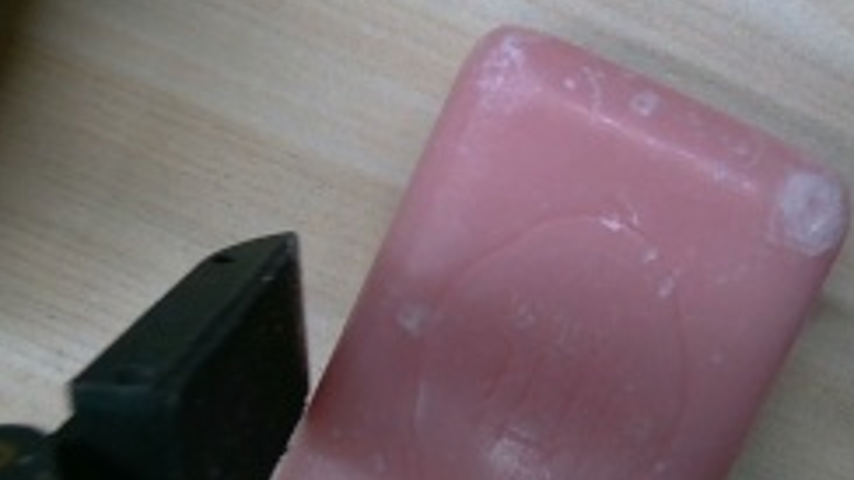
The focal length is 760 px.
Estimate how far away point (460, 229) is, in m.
0.093
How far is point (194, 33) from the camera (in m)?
0.123
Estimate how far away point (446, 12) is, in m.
0.121
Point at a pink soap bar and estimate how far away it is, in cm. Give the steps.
Pixel: (614, 240)
Edge pixels: (372, 276), (736, 448)
Apparent size = √((736 − 372)² + (448 − 276)²) = 403 px
Physical size ≈ 5.0 cm
Depth = focal length × physical size ÷ apparent size = 760 × 5.0 ÷ 403 = 9.4 cm
